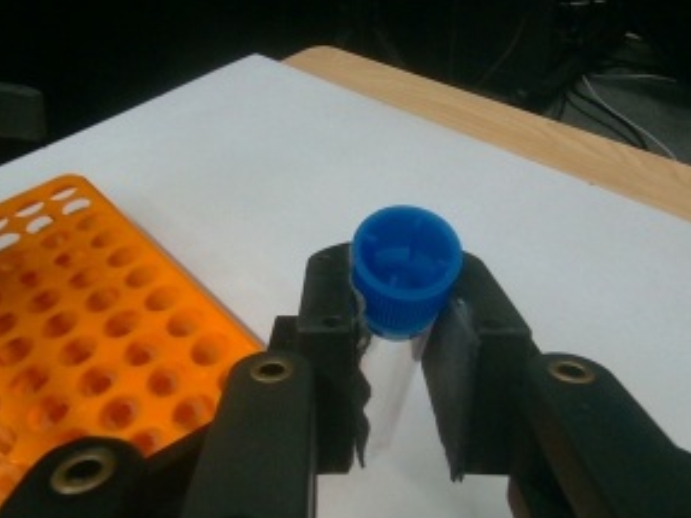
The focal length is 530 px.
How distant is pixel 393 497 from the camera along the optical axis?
0.229 m

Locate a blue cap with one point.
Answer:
(408, 268)

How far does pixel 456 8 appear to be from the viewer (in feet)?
4.719

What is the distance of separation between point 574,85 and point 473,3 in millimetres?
564

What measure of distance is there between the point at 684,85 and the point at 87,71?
59.77 inches

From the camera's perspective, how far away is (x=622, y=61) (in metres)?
1.870

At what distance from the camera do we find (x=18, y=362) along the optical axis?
0.248 m

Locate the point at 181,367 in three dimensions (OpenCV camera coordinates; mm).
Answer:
(-72, 48, 229)

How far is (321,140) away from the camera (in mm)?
452

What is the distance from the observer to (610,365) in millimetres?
269

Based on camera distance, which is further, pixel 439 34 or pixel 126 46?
pixel 439 34

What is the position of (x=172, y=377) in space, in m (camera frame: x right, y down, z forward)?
(-0.077, 0.052, 0.229)

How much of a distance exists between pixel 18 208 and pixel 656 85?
1949mm

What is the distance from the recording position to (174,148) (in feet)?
1.519

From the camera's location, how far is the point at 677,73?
1518mm

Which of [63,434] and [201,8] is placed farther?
[201,8]

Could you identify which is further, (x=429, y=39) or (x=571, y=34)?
(x=571, y=34)

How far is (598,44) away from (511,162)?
1.686 metres
